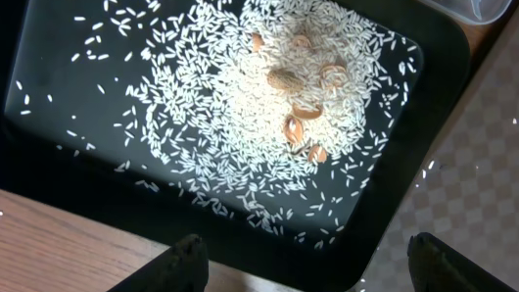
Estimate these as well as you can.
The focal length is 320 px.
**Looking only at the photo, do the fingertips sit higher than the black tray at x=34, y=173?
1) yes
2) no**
2) no

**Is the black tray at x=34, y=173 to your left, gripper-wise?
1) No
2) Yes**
2) Yes

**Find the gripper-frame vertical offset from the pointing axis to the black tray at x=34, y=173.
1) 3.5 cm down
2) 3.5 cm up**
1) 3.5 cm down

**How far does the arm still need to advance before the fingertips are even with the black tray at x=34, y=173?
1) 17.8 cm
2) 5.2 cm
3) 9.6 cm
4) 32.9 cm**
3) 9.6 cm

